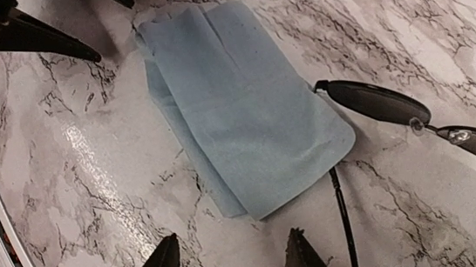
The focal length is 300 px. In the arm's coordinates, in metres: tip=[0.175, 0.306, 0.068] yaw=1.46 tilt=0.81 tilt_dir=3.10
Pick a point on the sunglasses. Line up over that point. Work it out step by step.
Sunglasses: pixel (377, 102)
Going straight down, the gripper lands at: (239, 233)
Error right in the picture ~ 0.070 m
Error up in the picture ~ 0.060 m
Picture right, in the arm's axes = (cos(yaw), sin(yaw)) = (cos(1.46), sin(1.46)) = (0.111, 0.994)
Picture up, in the arm's axes = (-sin(yaw), cos(yaw)) = (-0.994, 0.111)
Move = error right * picture right + error up * picture up = 0.070 * (0.111, 0.994) + 0.060 * (-0.994, 0.111) = (-0.052, 0.076) m
Target = tip + move = (0.175, 0.306) + (-0.052, 0.076) = (0.123, 0.382) m
Length of the move = sqrt((-0.052)**2 + 0.076**2) = 0.092 m
Already lined up (within 0.02 m)? 0.092 >= 0.02, so no
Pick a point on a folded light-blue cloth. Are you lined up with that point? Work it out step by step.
Folded light-blue cloth: pixel (237, 105)
Going straight down, the gripper lands at: (239, 233)
Error right in the picture ~ 0.000 m
Error up in the picture ~ 0.070 m
Picture right, in the arm's axes = (cos(yaw), sin(yaw)) = (cos(1.46), sin(1.46)) = (0.111, 0.994)
Picture up, in the arm's axes = (-sin(yaw), cos(yaw)) = (-0.994, 0.111)
Move = error right * picture right + error up * picture up = 0.000 * (0.111, 0.994) + 0.070 * (-0.994, 0.111) = (-0.070, 0.008) m
Target = tip + move = (0.175, 0.306) + (-0.070, 0.008) = (0.105, 0.314) m
Length of the move = sqrt((-0.070)**2 + 0.008**2) = 0.070 m
Lined up (within 0.02 m)? 0.070 >= 0.02, so no
